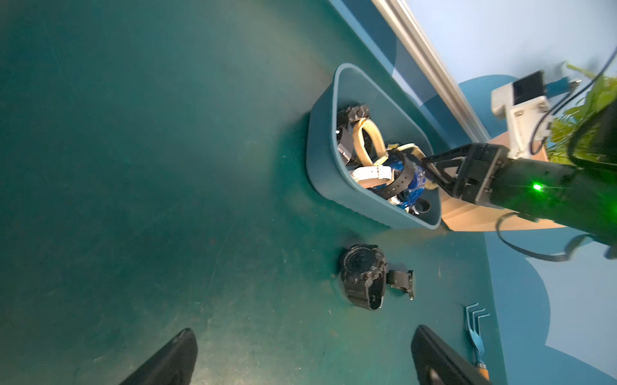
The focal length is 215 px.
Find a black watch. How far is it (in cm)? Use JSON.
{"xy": [362, 280], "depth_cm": 23.7}
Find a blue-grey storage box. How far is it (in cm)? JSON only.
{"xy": [320, 160], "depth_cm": 24.0}
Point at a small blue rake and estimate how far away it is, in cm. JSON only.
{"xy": [476, 326], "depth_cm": 47.6}
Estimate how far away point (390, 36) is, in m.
0.415
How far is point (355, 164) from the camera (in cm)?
29.8
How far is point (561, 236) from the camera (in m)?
0.568
